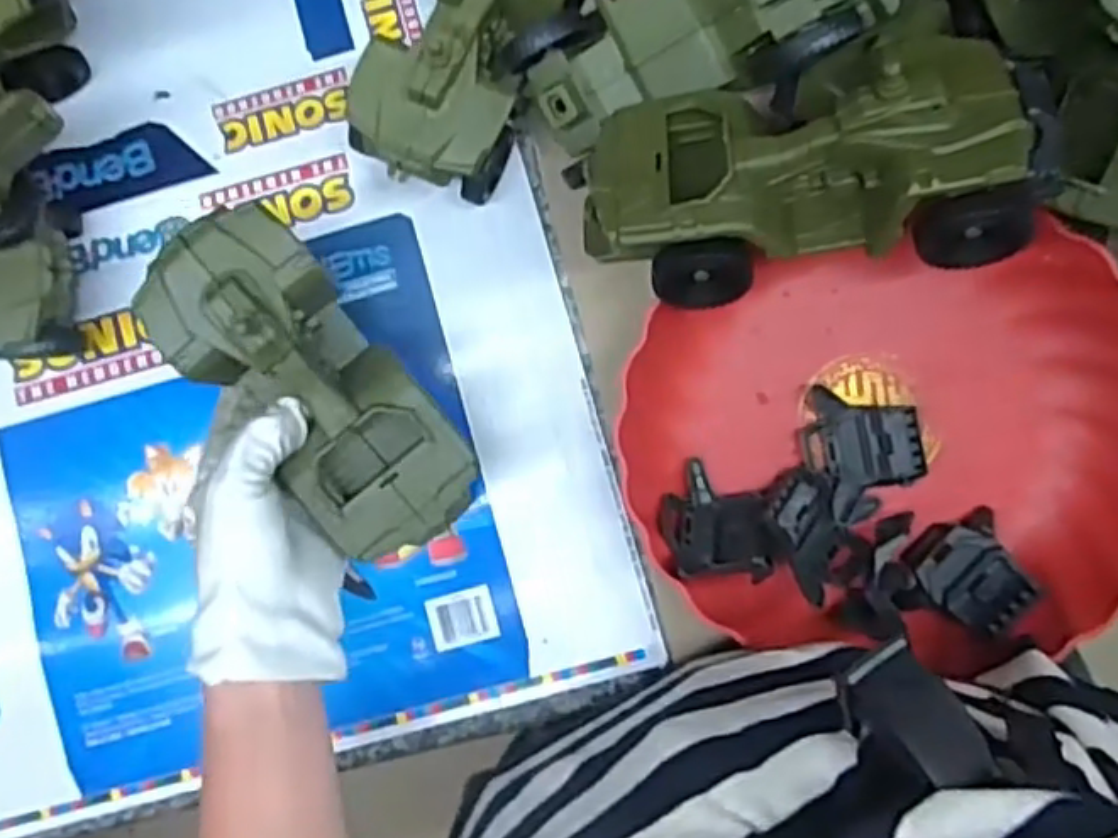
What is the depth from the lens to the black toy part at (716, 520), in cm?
48.6
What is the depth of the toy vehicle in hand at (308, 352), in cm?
45.5
